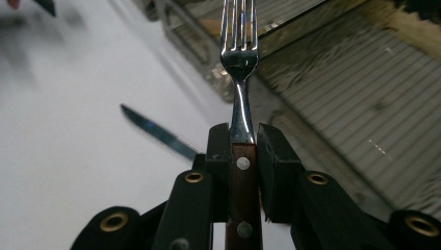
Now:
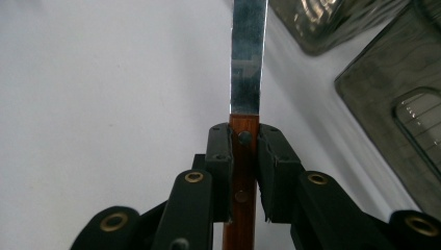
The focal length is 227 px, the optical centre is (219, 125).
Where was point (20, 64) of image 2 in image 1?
[16, 129]
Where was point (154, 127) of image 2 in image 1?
[119, 163]
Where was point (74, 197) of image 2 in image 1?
[53, 224]
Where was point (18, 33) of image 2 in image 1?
[16, 108]
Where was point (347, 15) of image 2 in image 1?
hidden
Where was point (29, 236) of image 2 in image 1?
out of view
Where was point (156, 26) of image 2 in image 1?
[122, 94]
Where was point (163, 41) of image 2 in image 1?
[127, 103]
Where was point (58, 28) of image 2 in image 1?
[48, 101]
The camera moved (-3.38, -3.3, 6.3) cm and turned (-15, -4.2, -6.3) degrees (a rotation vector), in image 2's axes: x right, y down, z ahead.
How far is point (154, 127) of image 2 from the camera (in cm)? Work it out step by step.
In image 1: (119, 163)
Lens distortion: small
Corrected for the turn = (119, 163) rotated by (15, 4.2, 6.3) degrees = (138, 93)
Parallax in y = 93 - 127 = -34 px
Pixels from centre = 93 - 125 = -32 px
Depth = (focal length · move down - pixels from centre · move ahead) / parallax = (227 · (-3.3) - (-32) · 6.3) / (-34) = (-749.1 - (-201.6)) / (-34) = -547.5 / (-34) = 16.1 cm
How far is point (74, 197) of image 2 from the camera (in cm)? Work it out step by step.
In image 1: (53, 224)
Lens distortion: small
Corrected for the turn = (53, 224) rotated by (15, 4.2, 6.3) degrees = (81, 141)
Parallax in y = 141 - 197 = -56 px
Pixels from centre = 141 - 125 = 16 px
Depth = (focal length · move down - pixels from centre · move ahead) / parallax = (227 · (-3.3) - 16 · 6.3) / (-56) = (-749.1 - 100.8) / (-56) = -849.9 / (-56) = 15.2 cm
